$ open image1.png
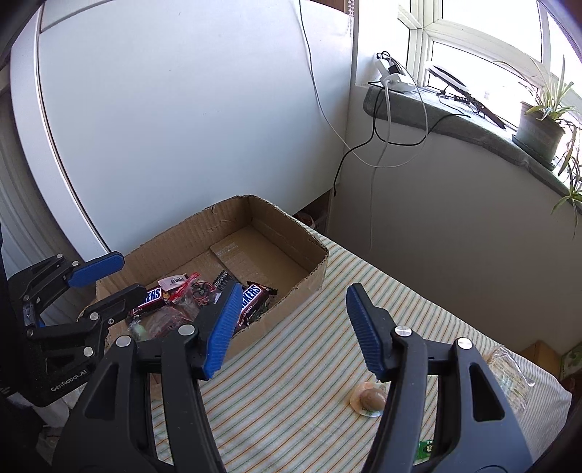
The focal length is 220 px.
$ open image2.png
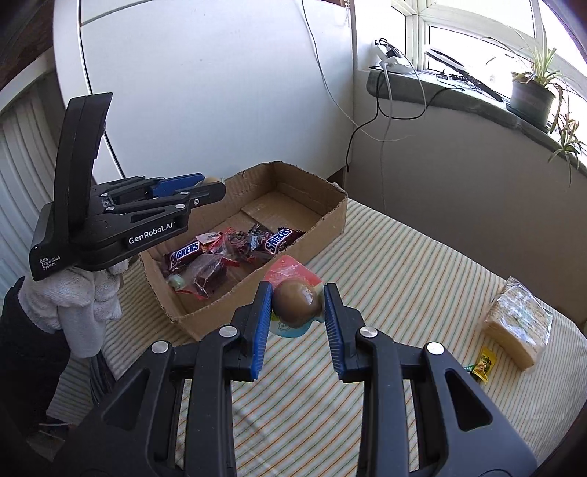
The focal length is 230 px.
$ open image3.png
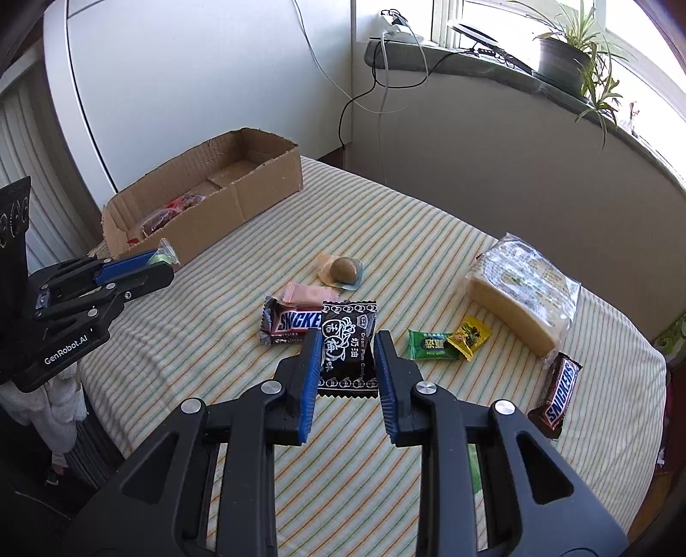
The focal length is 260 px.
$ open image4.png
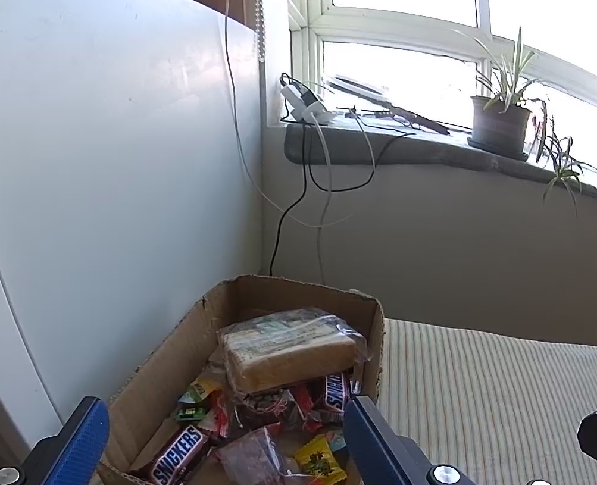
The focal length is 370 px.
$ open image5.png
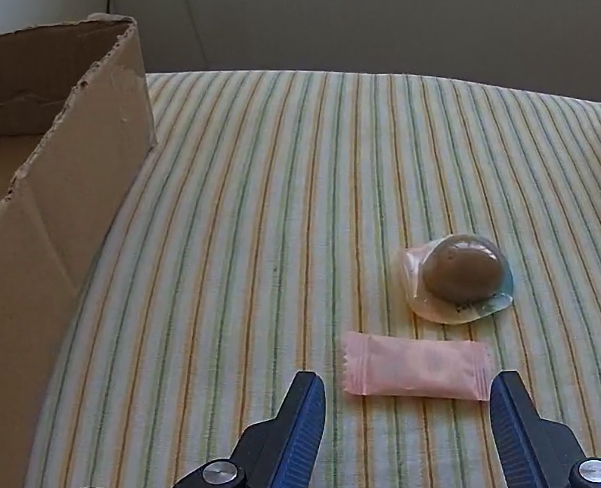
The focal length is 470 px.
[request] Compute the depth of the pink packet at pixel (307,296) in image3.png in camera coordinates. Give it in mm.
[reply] 231 millimeters
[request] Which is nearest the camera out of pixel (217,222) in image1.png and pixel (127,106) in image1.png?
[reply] pixel (127,106) in image1.png
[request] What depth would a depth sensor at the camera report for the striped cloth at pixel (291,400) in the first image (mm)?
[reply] 178 millimeters
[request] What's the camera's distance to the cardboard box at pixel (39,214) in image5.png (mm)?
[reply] 125 millimeters
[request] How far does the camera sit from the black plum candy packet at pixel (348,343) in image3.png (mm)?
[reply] 115 millimeters
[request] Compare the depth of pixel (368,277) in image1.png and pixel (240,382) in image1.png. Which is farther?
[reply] pixel (368,277) in image1.png
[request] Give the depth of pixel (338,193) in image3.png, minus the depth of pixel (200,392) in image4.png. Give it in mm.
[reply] 57 millimeters
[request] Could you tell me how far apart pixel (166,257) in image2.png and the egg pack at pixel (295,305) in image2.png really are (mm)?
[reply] 261 millimeters
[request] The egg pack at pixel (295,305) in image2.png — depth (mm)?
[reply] 105 millimeters
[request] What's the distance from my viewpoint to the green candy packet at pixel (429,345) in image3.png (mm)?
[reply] 197 millimeters
